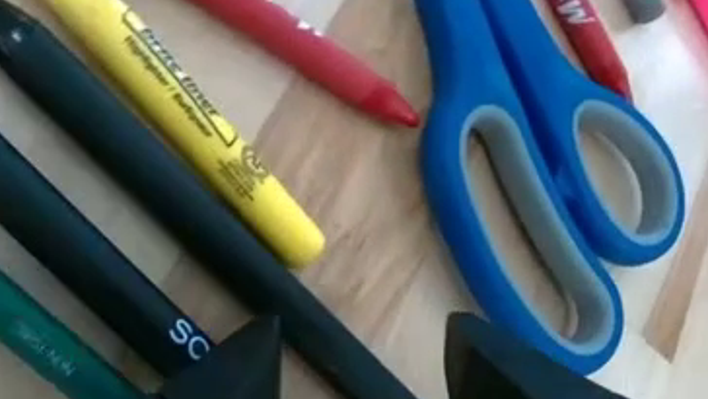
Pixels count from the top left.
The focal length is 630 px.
Relative to the camera, the surface at column 654, row 51 sits at a depth of 0.176 m.
Relative to the camera, the surface at column 187, row 283 sits at a depth of 0.104 m.
The segment joining the surface at column 672, row 230 and the surface at column 654, row 51 has a length of 0.051 m.
Relative to the camera, the surface at column 423, row 372 sits at a depth of 0.126 m.
The surface at column 672, row 230 is at a depth of 0.157 m.
